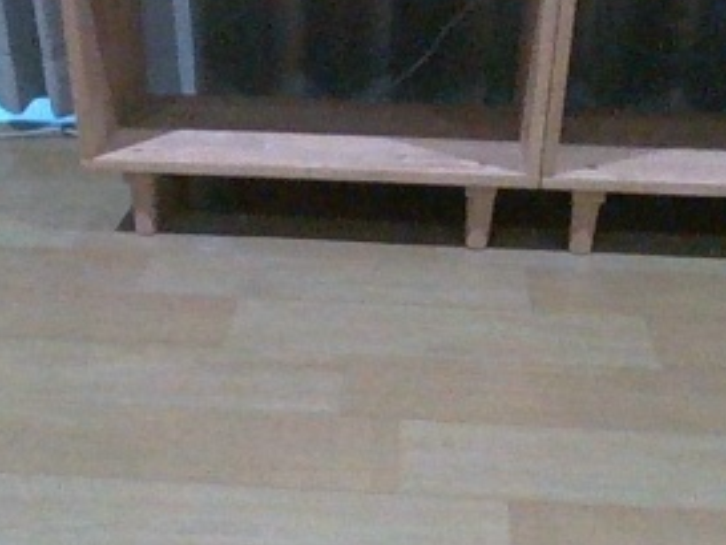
distance camera to point (269, 511) = 91.0 cm
less depth (point (551, 341) vs point (54, 517)) = point (54, 517)
point (663, 365) camera depth = 116.8 cm
point (620, 461) observed depth = 99.4 cm
